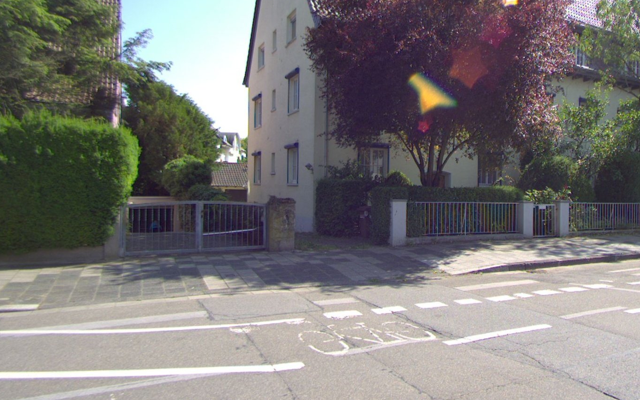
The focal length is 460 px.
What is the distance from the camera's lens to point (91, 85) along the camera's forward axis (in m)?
16.7

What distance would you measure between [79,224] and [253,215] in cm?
365

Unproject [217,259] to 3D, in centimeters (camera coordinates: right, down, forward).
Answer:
(-188, 107, 902)

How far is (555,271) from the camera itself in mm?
8094

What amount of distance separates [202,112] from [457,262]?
28376mm

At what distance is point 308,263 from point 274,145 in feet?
44.7

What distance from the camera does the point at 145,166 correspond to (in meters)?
33.0

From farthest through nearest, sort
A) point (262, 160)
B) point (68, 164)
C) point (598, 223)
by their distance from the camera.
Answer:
point (262, 160), point (598, 223), point (68, 164)

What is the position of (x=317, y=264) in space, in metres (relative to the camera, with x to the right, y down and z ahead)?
(-0.02, 1.16, 8.85)

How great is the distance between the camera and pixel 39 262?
27.9ft

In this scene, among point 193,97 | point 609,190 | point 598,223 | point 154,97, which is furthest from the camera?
point 193,97

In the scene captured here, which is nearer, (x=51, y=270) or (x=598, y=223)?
(x=51, y=270)

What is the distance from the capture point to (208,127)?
107ft

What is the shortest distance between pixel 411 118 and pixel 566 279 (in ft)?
20.3

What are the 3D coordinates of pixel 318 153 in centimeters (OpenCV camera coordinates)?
(-2, -168, 1737)

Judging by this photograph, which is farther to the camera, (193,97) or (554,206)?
(193,97)

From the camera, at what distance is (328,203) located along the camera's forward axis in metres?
15.0

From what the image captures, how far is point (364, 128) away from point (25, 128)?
25.2 feet

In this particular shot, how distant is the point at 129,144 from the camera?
9849 millimetres

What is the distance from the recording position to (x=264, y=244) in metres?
10.6

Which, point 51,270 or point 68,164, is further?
point 68,164

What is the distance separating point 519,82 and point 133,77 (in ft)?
41.3

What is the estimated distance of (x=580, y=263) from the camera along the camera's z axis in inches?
360
